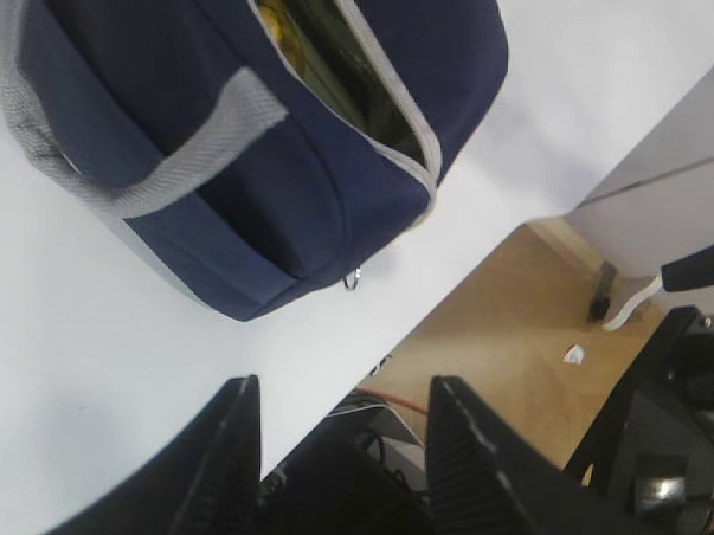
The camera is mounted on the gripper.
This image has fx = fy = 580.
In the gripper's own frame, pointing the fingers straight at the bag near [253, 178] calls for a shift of 1.5 in to the left and 0.8 in up.
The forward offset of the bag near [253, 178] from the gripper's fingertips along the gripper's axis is 5.8 in.
